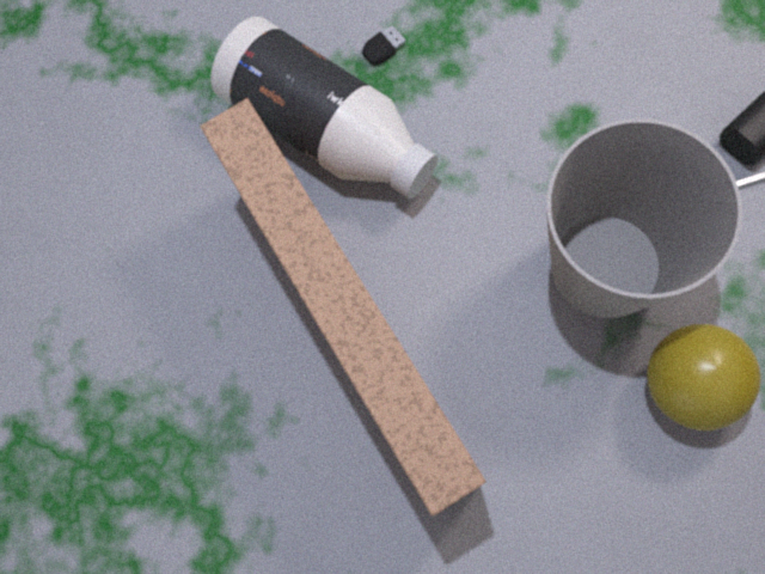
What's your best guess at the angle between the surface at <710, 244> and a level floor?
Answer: approx. 83°
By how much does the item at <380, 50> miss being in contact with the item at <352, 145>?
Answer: approx. 2.9 cm
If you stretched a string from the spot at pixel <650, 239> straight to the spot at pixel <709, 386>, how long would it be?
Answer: approx. 10.8 cm
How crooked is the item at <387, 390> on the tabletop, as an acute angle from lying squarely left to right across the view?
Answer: approx. 59°
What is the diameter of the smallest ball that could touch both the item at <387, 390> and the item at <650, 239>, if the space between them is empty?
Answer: approx. 8.8 cm
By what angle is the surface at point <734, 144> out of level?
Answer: approx. 90°
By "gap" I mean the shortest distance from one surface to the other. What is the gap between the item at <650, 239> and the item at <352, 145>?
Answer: approx. 7.8 cm
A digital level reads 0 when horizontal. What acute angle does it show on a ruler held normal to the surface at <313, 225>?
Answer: approx. 90°
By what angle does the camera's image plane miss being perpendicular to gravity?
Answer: approx. 16°
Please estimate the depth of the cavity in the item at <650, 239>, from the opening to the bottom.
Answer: approx. 10.0 cm
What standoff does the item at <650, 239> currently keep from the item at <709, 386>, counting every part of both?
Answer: approx. 1.8 cm
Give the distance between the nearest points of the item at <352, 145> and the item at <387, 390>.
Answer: approx. 0.9 cm
